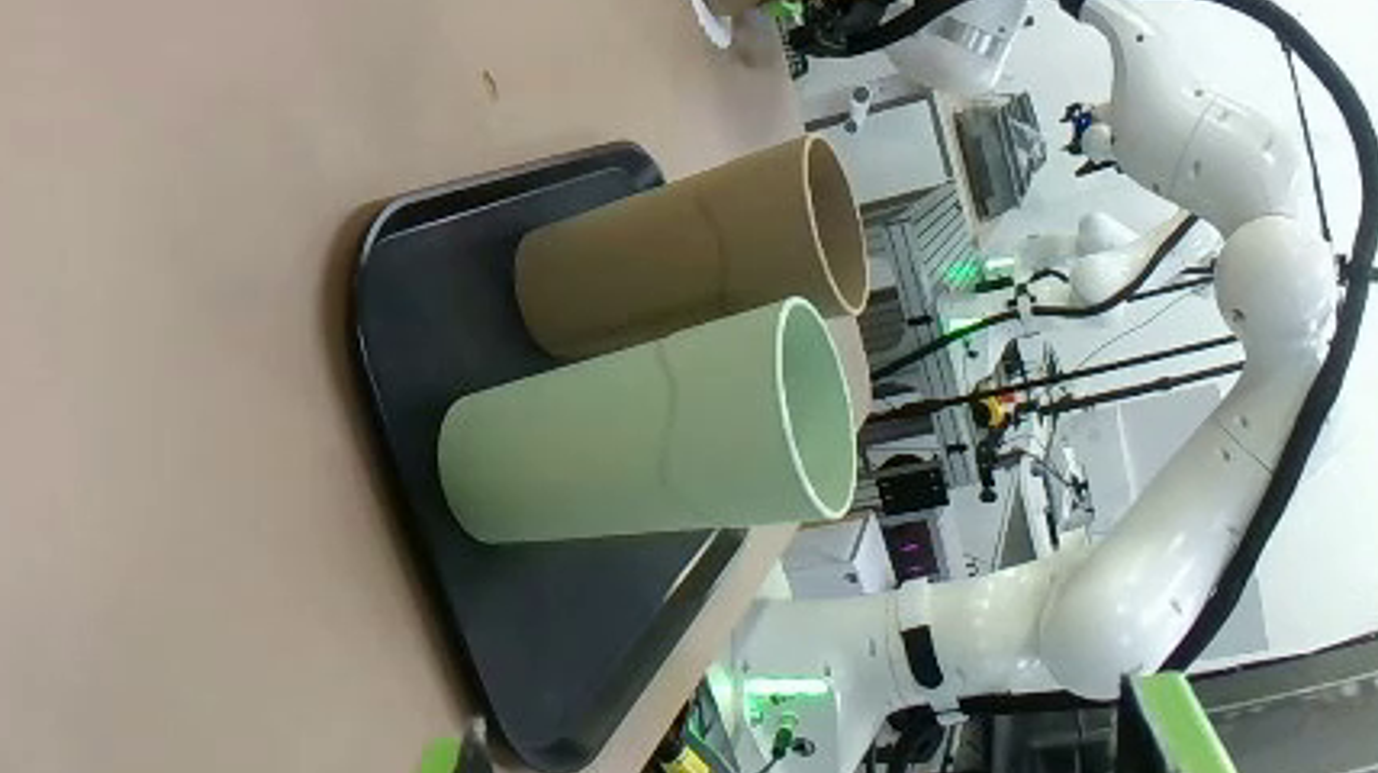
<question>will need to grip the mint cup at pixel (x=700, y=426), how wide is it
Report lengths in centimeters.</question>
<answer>Roughly 6.9 centimeters.</answer>
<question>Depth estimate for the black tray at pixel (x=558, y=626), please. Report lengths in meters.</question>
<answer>Roughly 0.523 meters.</answer>
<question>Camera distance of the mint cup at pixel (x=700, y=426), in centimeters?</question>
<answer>Roughly 40.6 centimeters.</answer>
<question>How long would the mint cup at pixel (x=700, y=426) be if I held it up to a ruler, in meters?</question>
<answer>Roughly 0.165 meters.</answer>
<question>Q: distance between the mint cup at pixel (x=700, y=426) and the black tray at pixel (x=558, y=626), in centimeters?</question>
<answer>Roughly 17.8 centimeters.</answer>
